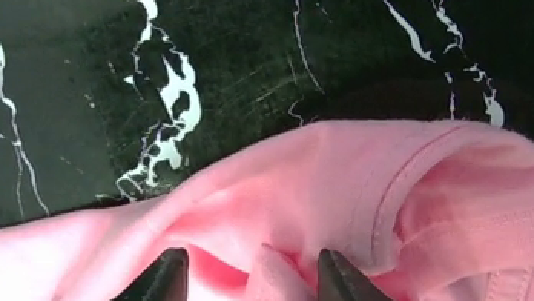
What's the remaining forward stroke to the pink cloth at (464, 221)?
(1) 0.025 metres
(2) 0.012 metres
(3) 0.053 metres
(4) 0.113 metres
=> 2
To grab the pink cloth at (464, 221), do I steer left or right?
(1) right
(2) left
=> 1
